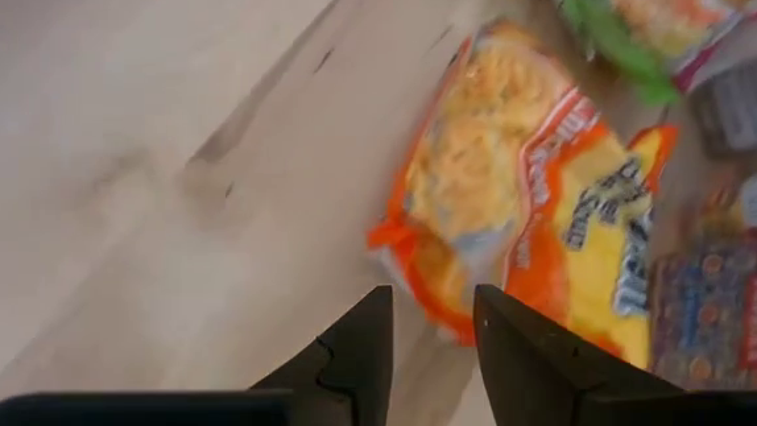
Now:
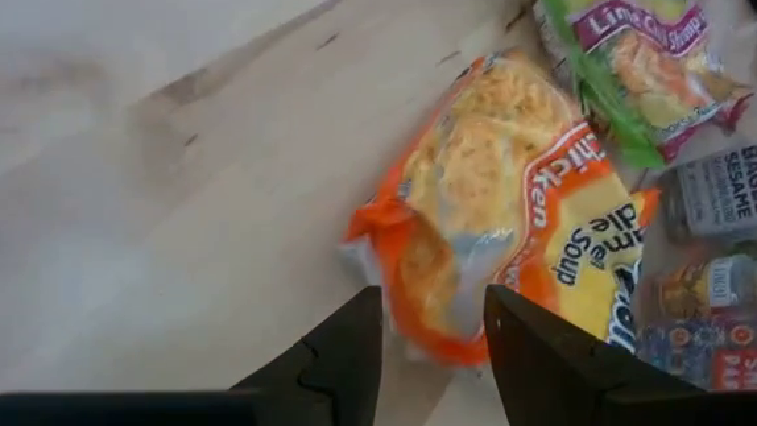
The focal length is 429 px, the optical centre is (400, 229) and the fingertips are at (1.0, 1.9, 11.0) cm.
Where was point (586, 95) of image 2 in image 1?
[589, 37]
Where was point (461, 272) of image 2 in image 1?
[468, 264]
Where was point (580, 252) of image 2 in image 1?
[590, 212]
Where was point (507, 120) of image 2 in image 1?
[491, 113]
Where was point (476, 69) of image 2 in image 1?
[463, 56]
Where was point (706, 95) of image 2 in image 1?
[722, 5]
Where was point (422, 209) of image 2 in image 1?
[424, 218]
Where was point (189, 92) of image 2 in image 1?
[218, 150]
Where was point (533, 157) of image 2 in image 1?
[524, 140]
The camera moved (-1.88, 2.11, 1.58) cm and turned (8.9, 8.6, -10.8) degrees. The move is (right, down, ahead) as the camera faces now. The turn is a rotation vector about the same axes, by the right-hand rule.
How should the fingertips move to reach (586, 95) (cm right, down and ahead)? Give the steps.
Match in image 1: (589, 37)
Lens distortion: small
Without the rotation = (589, 37) rotated by (-8.9, -8.6, 10.8) degrees = (533, 149)
Disparity in y = 149 - 95 = 54 px
Pixels from centre = 149 - 229 = -80 px
Depth = (focal length × move down - pixels from centre × move ahead) / disparity = (429 × 2.11 - (-80) × 1.58) / 54 = (905.19 - (-126.4)) / 54 = 1031.59 / 54 = 19.1 cm
Right of the camera = (x - centre x) × depth / focal length = (586 - 400) × 19.1 / 429 = 8.3 cm
Down from the camera = (y - centre y) × depth / focal length = (95 - 229) × 19.1 / 429 = -6.0 cm
Offset = (right, down, depth) - fingertips = (8.3, -6.0, 19.1) - (1.0, 1.9, 11.0) = (7.3, -7.9, 8.1) cm
Is that point where the fingertips would close? no
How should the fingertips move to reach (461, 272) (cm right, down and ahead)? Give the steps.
Match in image 1: (468, 264)
Lens distortion: small
Without the rotation = (468, 264) rotated by (-8.9, -8.6, 10.8) degrees = (390, 338)
Disparity in x = 390 - 461 = -71 px
Pixels from centre = 390 - 400 = -10 px
Depth = (focal length × move right - pixels from centre × move ahead) / disparity = (429 × (-1.88) - (-10) × 1.58) / (-71) = (-806.52 - (-15.8)) / (-71) = -790.72 / (-71) = 11.1 cm
Right of the camera = (x - centre x) × depth / focal length = (461 - 400) × 11.1 / 429 = 1.6 cm
Down from the camera = (y - centre y) × depth / focal length = (272 - 229) × 11.1 / 429 = 1.1 cm
Offset = (right, down, depth) - fingertips = (1.6, 1.1, 11.1) - (1.0, 1.9, 11.0) = (0.6, -0.8, 0.1) cm
Is that point where the fingertips would close? yes
